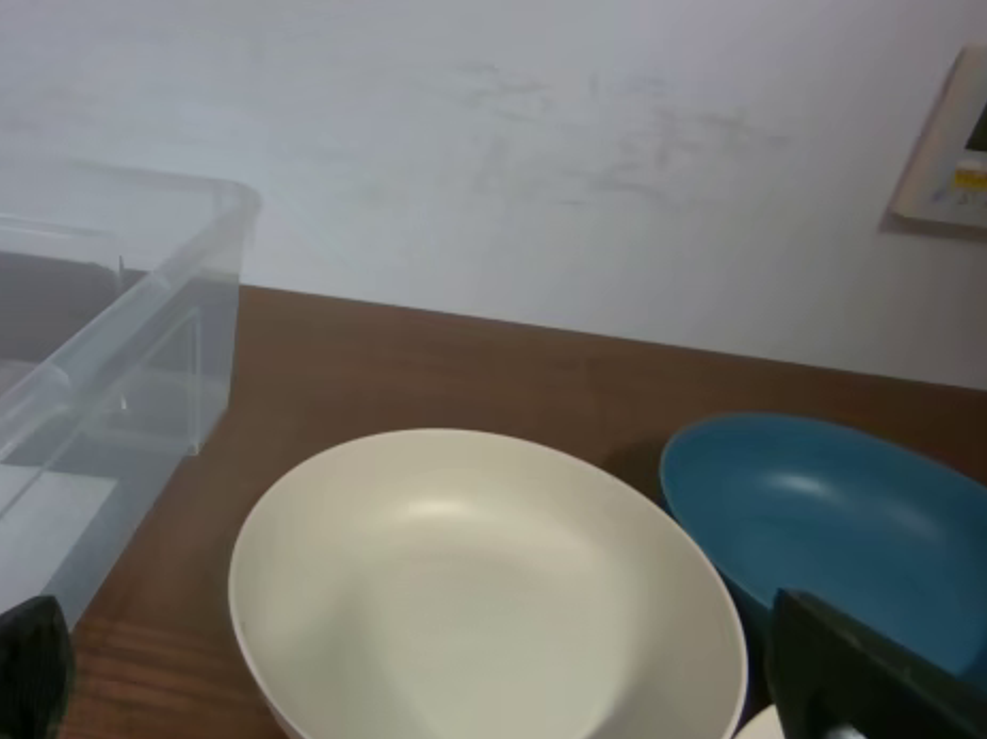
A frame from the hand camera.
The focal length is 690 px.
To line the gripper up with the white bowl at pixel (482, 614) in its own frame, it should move 3.6 cm right and 16.1 cm down.
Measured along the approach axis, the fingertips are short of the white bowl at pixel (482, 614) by 17.6 cm.
